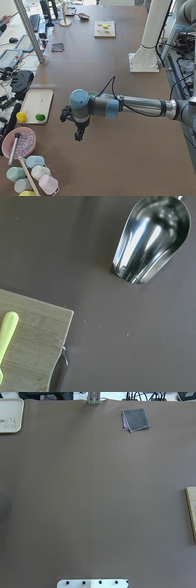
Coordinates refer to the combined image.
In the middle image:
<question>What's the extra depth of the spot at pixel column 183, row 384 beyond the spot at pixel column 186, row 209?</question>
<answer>2.4 inches</answer>
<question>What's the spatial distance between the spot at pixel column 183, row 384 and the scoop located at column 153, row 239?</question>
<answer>10.6 inches</answer>
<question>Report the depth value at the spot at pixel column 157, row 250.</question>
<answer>12.0 inches</answer>
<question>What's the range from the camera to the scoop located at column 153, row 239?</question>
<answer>12.0 inches</answer>
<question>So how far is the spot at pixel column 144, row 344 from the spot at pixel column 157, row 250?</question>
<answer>6.6 inches</answer>
